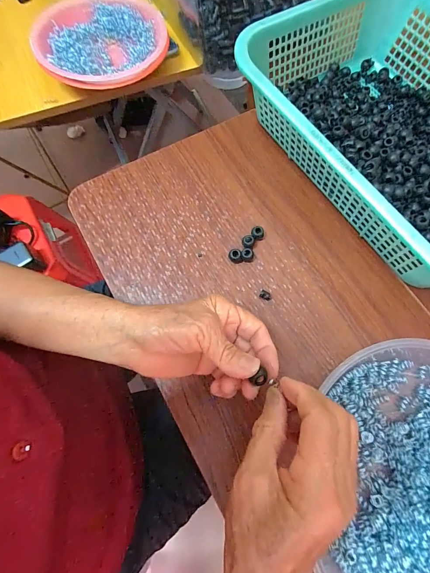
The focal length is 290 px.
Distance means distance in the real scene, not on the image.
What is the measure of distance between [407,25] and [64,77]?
1.679ft

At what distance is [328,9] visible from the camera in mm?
333

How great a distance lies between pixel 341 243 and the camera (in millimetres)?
341

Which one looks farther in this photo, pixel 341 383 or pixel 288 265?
pixel 288 265

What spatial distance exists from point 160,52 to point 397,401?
1.825 feet

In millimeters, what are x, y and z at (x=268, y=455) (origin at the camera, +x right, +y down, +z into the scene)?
(36, 102, 190)

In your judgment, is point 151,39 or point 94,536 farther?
point 151,39

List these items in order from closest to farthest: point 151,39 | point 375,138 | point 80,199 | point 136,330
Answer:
point 136,330 → point 375,138 → point 80,199 → point 151,39

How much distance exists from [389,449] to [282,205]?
28.1 cm

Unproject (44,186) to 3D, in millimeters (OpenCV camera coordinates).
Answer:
(-663, -413, 1206)

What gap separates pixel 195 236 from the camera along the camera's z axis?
35.2 cm

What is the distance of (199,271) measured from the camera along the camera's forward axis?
0.338 metres

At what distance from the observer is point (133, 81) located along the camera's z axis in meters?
0.424

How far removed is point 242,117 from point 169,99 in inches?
16.85

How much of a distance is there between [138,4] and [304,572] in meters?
0.739

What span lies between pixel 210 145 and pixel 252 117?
85 millimetres

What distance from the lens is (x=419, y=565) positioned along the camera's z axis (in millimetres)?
227

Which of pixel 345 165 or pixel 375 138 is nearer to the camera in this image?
pixel 345 165

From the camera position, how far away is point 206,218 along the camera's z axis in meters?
0.357

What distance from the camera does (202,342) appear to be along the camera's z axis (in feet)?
0.771

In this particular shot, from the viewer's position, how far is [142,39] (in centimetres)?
46.1

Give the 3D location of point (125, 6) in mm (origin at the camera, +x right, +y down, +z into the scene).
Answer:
(-147, -476, 458)

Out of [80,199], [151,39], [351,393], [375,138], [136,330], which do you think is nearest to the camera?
[136,330]
